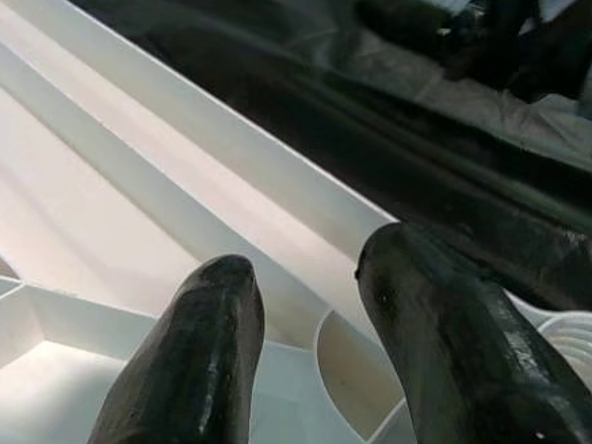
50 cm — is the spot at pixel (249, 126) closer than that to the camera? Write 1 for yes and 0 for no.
1
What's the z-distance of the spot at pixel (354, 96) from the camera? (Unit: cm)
32.3 cm
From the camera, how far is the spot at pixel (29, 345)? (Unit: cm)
17.2 cm
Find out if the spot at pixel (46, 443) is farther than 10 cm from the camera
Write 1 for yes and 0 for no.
1
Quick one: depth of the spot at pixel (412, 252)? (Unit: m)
0.087 m
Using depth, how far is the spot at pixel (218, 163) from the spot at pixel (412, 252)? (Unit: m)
0.177 m
